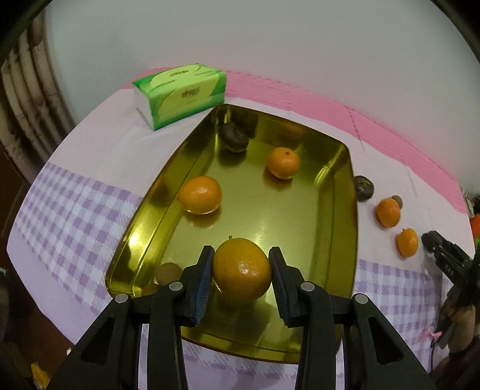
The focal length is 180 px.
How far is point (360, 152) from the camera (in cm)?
27.7
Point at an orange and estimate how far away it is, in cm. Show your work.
Position in the image: (199, 195)
Edges: (182, 206), (219, 185)
Size in the image = √((219 − 182)² + (206 − 185)²) = 43 px
True size ≈ 3.9 cm
Distance from the camera = focal length × true size ÷ size in the image = 180 × 3.9 ÷ 43 = 16.3 cm
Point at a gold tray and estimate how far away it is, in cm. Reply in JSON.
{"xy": [307, 214], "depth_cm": 19.7}
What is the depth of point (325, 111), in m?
0.33
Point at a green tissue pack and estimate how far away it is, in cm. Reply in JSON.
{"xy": [170, 95], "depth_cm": 21.3}
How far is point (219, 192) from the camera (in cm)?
17.1
